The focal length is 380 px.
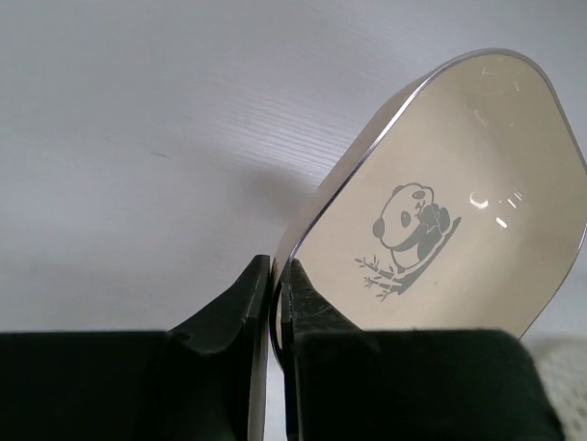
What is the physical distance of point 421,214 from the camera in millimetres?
156

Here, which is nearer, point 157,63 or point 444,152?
point 444,152

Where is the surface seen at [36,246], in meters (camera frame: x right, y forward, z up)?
(-0.168, 0.243, -0.017)

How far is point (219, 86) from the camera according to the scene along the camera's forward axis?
10.48 inches

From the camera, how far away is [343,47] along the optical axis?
0.288 metres

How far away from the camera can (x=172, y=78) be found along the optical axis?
258 millimetres

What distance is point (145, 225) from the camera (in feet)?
0.854

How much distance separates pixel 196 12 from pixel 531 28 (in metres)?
0.287

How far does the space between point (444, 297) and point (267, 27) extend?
220mm

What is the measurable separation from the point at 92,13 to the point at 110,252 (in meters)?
0.156

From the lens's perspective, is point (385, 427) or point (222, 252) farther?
point (222, 252)

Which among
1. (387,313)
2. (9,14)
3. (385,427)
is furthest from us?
(9,14)

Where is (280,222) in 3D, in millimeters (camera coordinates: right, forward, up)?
(-10, 285, -1)

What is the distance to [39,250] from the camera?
244 mm

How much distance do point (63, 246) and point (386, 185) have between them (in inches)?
8.55

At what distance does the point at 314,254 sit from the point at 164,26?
206 mm

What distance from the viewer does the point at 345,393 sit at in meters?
0.031

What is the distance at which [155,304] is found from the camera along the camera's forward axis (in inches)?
10.46

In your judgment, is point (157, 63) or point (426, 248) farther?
point (157, 63)

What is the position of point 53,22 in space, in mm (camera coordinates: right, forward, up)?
(-153, 238, 126)

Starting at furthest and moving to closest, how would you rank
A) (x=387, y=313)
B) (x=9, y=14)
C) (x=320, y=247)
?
(x=9, y=14), (x=387, y=313), (x=320, y=247)

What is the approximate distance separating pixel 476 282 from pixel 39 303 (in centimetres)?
26.5

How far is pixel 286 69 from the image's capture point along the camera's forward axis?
0.277m
